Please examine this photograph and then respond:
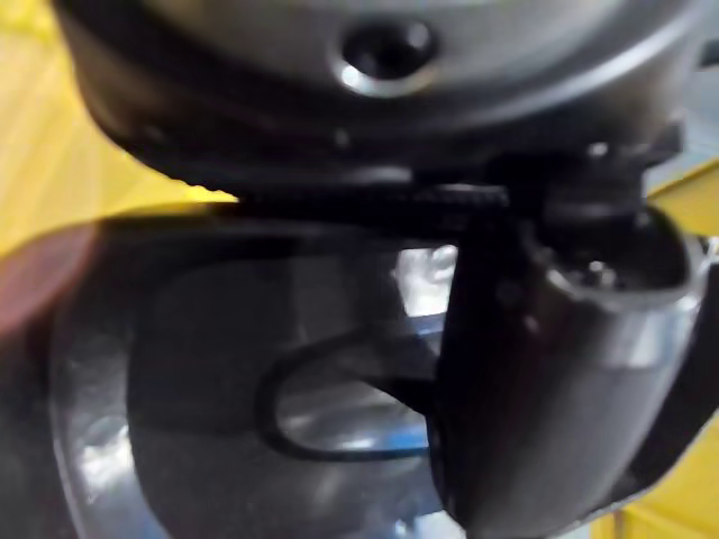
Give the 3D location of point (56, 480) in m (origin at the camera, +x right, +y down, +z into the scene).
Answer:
(-0.084, 0.051, 0.087)

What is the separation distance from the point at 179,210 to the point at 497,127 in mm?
73

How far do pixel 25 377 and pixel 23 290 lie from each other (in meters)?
0.024

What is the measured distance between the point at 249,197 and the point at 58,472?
9.3cm

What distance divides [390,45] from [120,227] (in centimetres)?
7.5

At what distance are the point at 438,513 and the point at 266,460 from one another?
0.196 feet

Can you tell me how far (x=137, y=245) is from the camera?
0.080m

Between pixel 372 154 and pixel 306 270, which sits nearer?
pixel 372 154

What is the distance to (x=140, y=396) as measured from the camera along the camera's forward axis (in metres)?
0.099

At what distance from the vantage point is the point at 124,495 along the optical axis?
0.098m

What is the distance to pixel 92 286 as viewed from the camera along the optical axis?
0.082 metres

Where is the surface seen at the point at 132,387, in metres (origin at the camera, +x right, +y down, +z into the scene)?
(-0.071, 0.029, 0.098)

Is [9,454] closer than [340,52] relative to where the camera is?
No

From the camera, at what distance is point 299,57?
4.3 cm

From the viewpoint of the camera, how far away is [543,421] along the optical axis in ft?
0.157

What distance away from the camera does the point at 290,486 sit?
0.349 feet

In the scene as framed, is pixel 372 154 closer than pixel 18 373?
Yes

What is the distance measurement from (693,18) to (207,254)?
0.097 meters

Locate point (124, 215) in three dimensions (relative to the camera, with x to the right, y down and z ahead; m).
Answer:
(-0.062, -0.018, 0.083)

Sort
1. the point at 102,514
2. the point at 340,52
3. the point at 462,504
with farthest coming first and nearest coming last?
the point at 102,514 > the point at 462,504 > the point at 340,52

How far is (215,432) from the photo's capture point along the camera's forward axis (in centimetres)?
10.2

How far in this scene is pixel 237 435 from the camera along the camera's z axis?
0.103 metres

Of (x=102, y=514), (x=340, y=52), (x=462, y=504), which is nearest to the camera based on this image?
(x=340, y=52)
